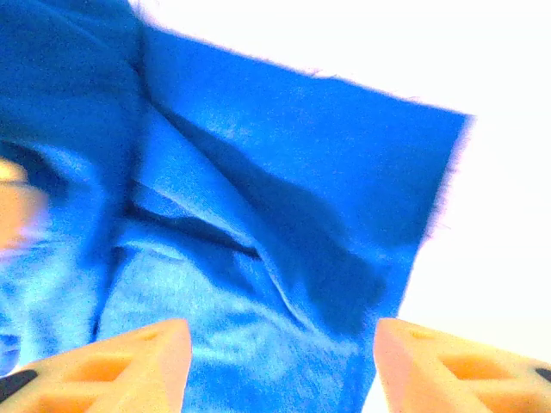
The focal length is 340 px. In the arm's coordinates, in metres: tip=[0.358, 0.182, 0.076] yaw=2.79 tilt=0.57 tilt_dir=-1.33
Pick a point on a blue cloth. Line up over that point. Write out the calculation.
Blue cloth: pixel (247, 198)
Where the gripper would land: (322, 292)
Offset right in the image ≈ -0.037 m
Offset up in the image ≈ 0.041 m
Image right, in the arm's axes = (cos(yaw), sin(yaw)) = (cos(2.79), sin(2.79)) = (-0.939, 0.344)
Image up, in the arm's axes = (-sin(yaw), cos(yaw)) = (-0.344, -0.939)
Move = offset right * image right + offset up * image up = -0.037 * (-0.939, 0.344) + 0.041 * (-0.344, -0.939) = (0.021, -0.051) m
Goal = tip + move = (0.358, 0.182) + (0.021, -0.051) = (0.379, 0.131) m
Length of the move = sqrt(0.021^2 + (-0.051)^2) = 0.055 m
Lined up to begin with (within 0.02 m)? 0.055 >= 0.02, so no
